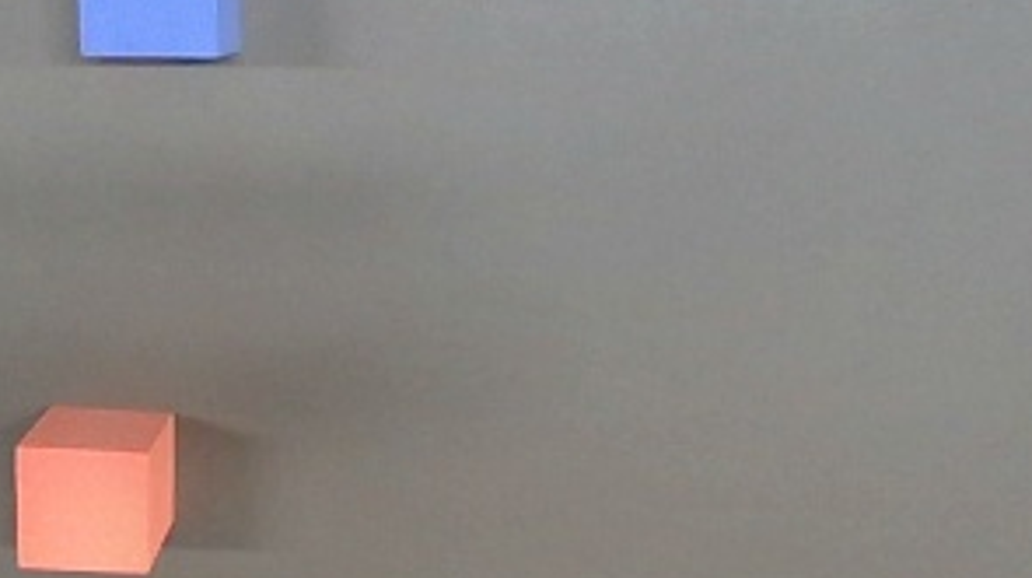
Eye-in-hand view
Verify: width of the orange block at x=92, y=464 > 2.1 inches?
Yes
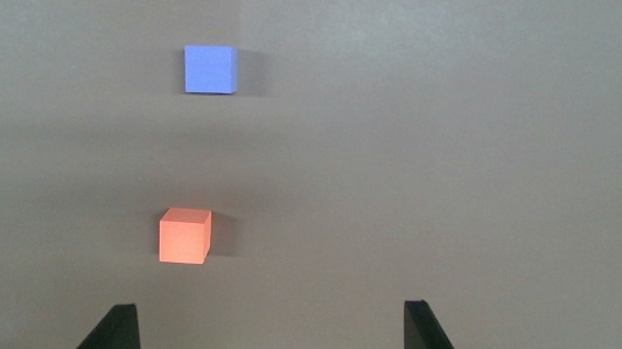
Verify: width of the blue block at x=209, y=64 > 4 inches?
No
